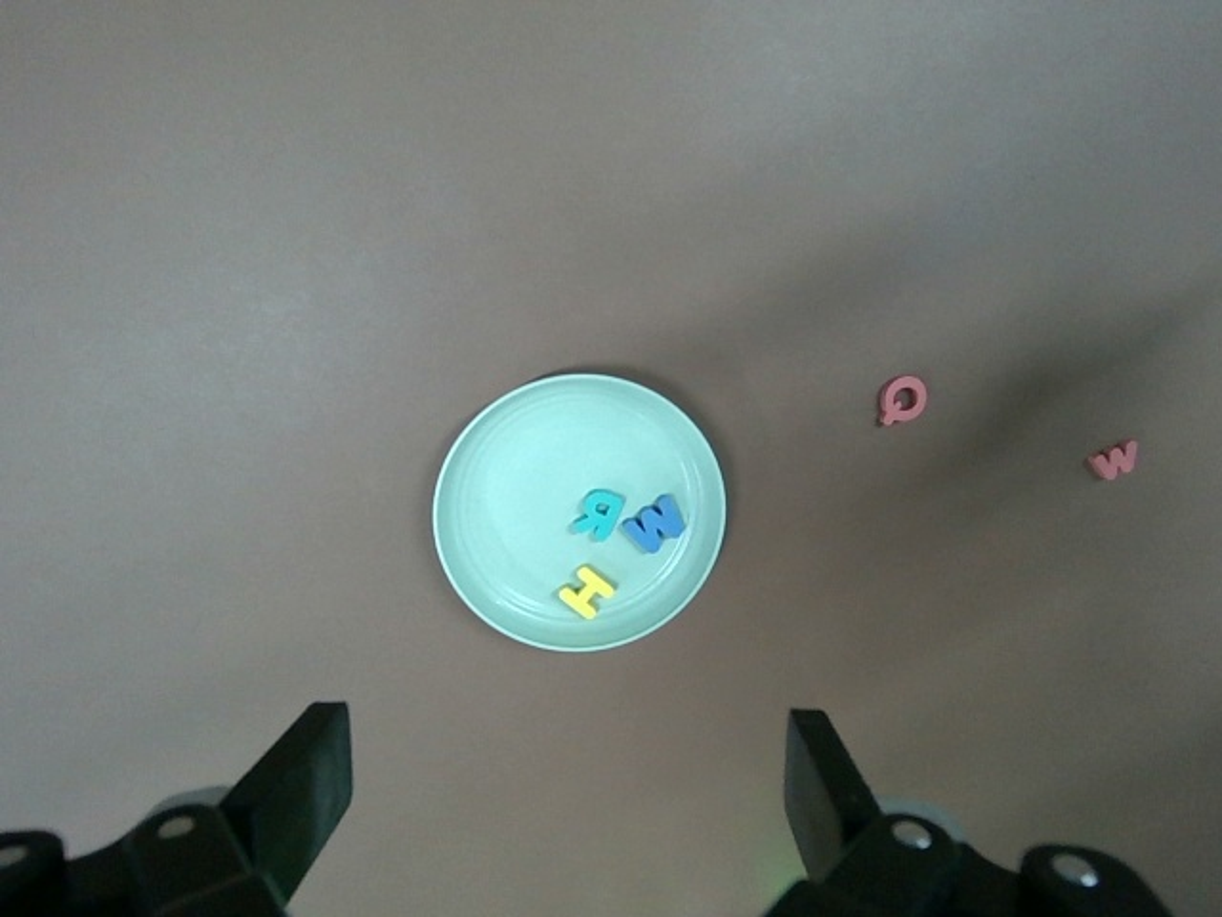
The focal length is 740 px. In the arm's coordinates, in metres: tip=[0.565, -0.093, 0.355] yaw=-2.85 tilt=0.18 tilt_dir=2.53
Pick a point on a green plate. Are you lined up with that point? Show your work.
Green plate: pixel (562, 438)
Going straight down, the gripper lands at: (542, 441)
Gap right in the picture ~ 0.013 m
Gap up in the picture ~ 0.001 m
Picture right, in the arm's axes = (cos(yaw), sin(yaw)) = (cos(-2.85), sin(-2.85)) = (-0.958, -0.287)
Picture up, in the arm's axes = (-sin(yaw), cos(yaw)) = (0.287, -0.958)
Move = gap right * picture right + gap up * picture up = 0.013 * (-0.958, -0.287) + 0.001 * (0.287, -0.958) = (-0.012, -0.005) m
Target = tip + move = (0.565, -0.093) + (-0.012, -0.005) = (0.553, -0.098) m
Length of the move = sqrt((-0.012)**2 + (-0.005)**2) = 0.013 m
Lined up (within 0.02 m)? 0.013 < 0.02, so yes
